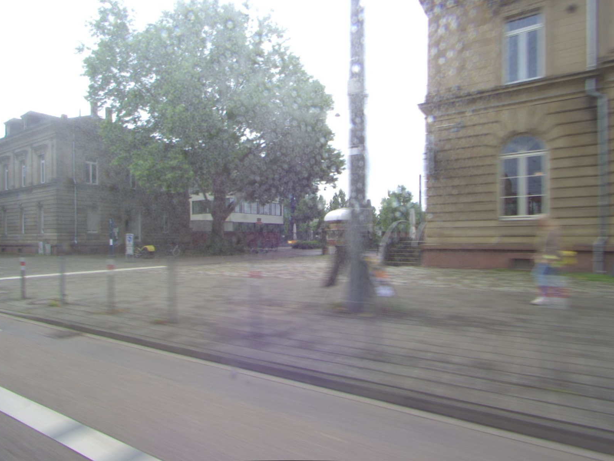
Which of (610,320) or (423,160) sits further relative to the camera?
(423,160)

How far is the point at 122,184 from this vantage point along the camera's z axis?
32.7 metres

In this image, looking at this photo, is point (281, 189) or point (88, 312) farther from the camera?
point (281, 189)

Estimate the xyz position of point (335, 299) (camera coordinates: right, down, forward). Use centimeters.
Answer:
(61, 146, 823)

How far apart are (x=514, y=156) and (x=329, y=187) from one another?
20211mm

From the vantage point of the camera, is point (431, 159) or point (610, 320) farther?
point (431, 159)

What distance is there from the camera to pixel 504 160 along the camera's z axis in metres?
13.3

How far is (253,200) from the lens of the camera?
44258 millimetres

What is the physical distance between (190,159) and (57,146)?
1084cm

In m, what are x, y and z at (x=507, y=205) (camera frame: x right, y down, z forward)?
(6.87, -0.83, 13.26)

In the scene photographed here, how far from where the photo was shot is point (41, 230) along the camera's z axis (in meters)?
29.8

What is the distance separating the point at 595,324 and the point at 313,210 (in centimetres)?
4080

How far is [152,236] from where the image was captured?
1378 inches

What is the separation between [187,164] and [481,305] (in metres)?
21.9

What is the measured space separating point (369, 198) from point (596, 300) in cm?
509

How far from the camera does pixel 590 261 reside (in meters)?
11.8

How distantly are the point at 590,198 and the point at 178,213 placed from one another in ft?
110

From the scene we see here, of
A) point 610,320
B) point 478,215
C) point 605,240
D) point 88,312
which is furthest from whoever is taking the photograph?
point 478,215

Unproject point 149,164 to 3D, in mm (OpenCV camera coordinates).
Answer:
(-10438, -4173, 24495)

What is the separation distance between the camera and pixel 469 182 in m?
13.5

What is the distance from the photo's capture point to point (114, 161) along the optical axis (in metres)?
27.7

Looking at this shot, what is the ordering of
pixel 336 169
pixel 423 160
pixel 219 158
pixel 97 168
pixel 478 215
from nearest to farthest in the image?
pixel 478 215 < pixel 423 160 < pixel 219 158 < pixel 336 169 < pixel 97 168

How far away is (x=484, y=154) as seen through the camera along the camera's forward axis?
1332 centimetres
